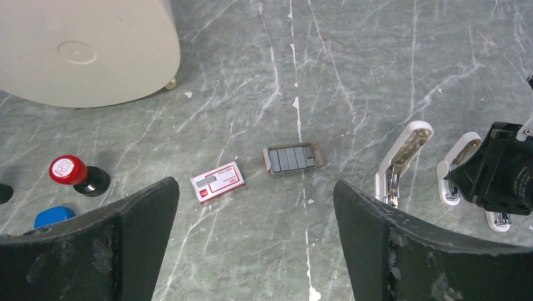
Input: Length of the box located at column 220, row 180 (longest side), in m? Digits only.
Output: 0.067
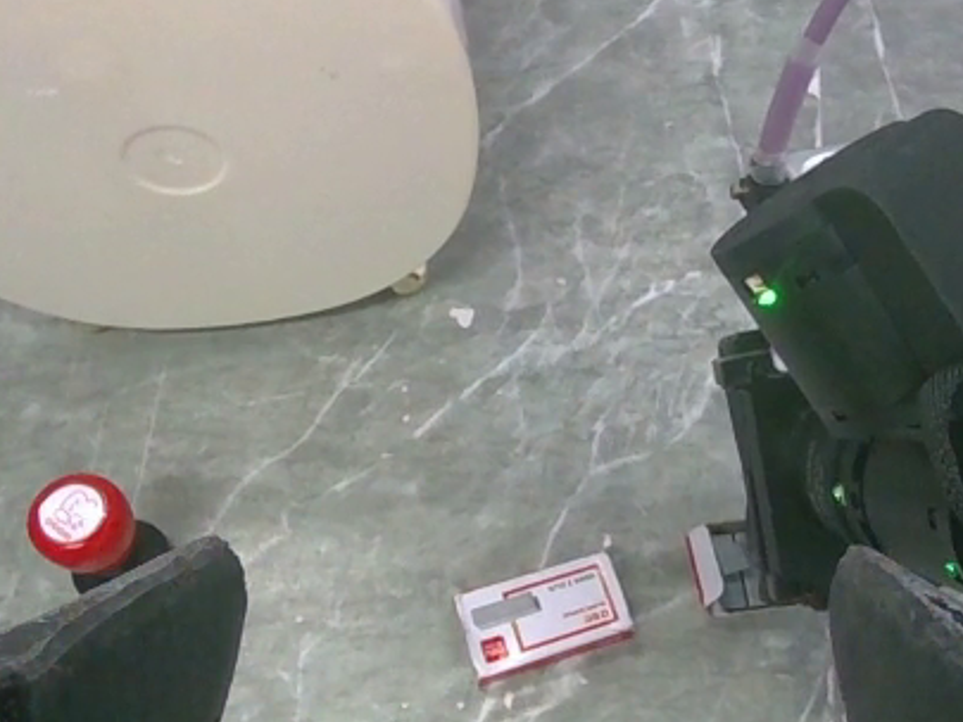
Input: Length of the small red-and-white box located at column 538, row 616 (longest side), in m? Digits only.
Output: 0.066
